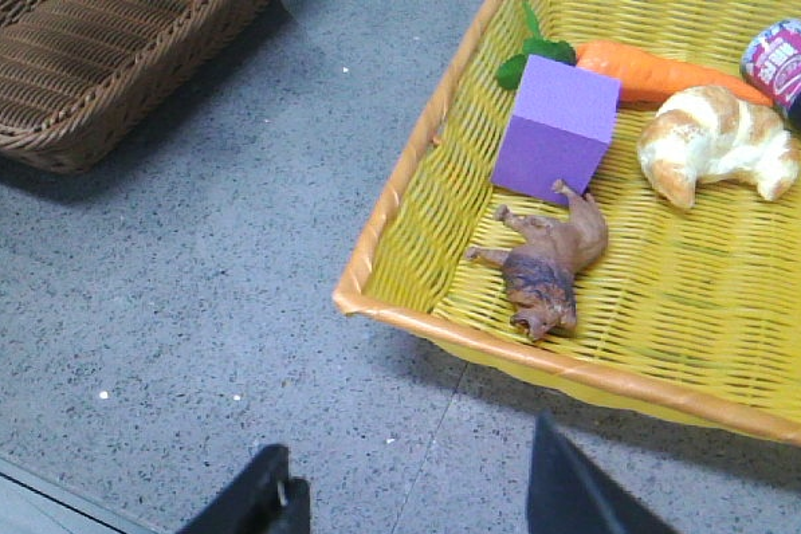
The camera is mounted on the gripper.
Operator: How far are the tips of the gripper jaws from the purple box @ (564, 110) (centimetres)? No need to be exact. Format: JSON
Robot: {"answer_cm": 33}
Operator: sideways move needed to align with the yellow basket @ (705, 329) (centimetres)? No need to be exact. Format: JSON Positive means left.
Robot: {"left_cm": -17}
Operator: Along the gripper's pointing direction, would the yellow basket @ (705, 329) lie beyond a 50 centimetres advance? Format: JSON
Robot: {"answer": false}
